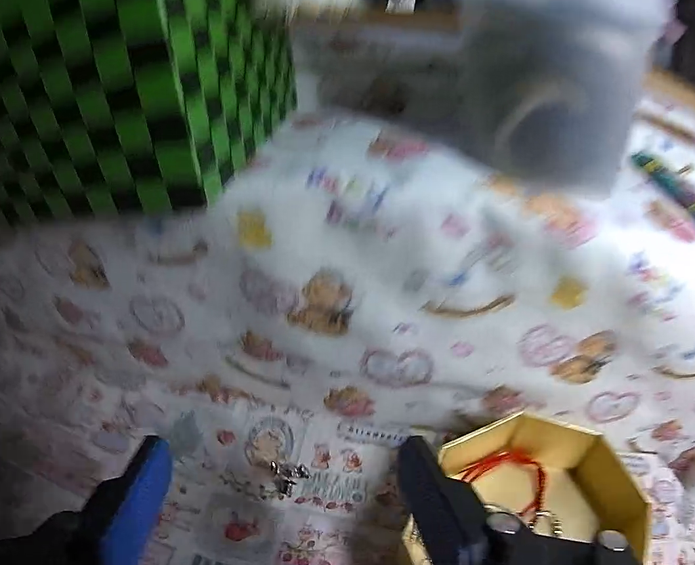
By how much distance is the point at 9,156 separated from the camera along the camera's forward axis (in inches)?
4.75

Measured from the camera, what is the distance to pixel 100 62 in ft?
0.32

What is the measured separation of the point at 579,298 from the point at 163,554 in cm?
23.1

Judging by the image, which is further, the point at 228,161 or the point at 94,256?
the point at 94,256

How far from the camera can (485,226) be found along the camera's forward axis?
143 millimetres

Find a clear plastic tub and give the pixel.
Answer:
(547, 65)

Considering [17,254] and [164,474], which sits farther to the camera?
[17,254]

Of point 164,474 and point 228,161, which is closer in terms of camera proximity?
point 164,474

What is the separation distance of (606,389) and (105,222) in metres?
0.27

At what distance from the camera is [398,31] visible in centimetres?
20.7

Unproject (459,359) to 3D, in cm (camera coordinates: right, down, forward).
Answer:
(5.5, 3.5, 18.6)

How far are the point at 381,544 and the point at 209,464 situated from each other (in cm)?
10.5

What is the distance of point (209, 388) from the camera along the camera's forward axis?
0.24 m

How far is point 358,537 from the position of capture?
0.17m

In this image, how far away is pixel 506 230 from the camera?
14.2 cm

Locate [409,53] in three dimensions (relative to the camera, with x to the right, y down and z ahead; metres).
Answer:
(0.040, -0.133, 0.206)

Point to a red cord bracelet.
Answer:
(514, 472)

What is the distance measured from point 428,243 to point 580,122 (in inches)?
3.13

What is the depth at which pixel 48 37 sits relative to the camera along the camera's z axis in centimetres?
8.8

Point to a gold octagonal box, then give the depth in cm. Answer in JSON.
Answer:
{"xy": [606, 472], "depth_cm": 16.5}
